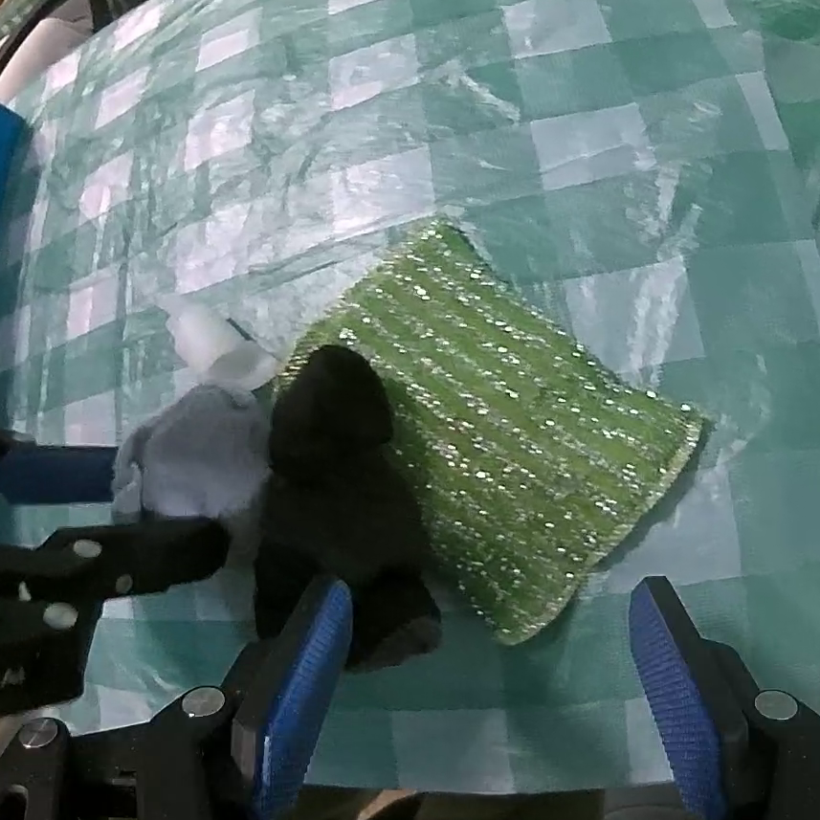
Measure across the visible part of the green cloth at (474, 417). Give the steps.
Real span ≈ 10.3 cm
Edges: (342, 300), (618, 544)
Span in the image = sqrt((618 - 342)^2 + (544 - 300)^2) = 368 px
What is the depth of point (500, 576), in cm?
15.1
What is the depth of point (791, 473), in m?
0.143
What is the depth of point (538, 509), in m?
0.149
